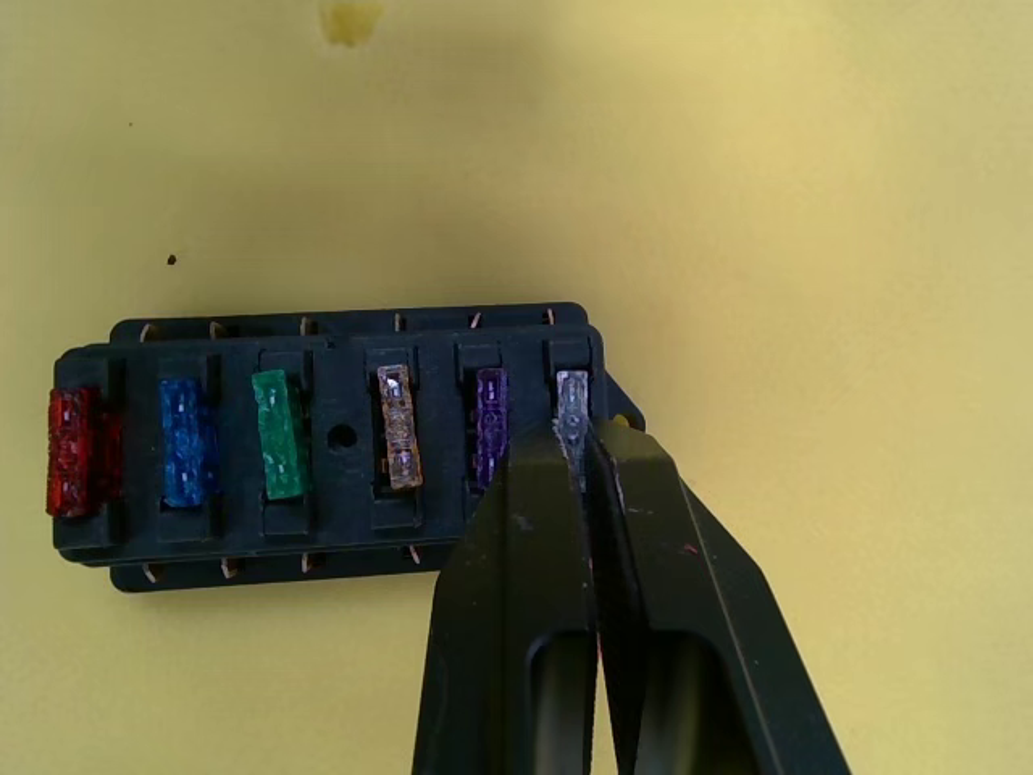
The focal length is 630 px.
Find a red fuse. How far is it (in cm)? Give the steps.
Location: (84, 472)
Edges: (83, 388), (83, 515)
Span in pixels = 515 − 388 = 127 px
Real span ≈ 1.9 cm
Depth = focal length × real span ÷ span in pixels = 630 × 1.9 ÷ 127 = 9.4 cm
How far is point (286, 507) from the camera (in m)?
0.101
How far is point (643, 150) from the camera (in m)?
0.139
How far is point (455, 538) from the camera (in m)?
0.106
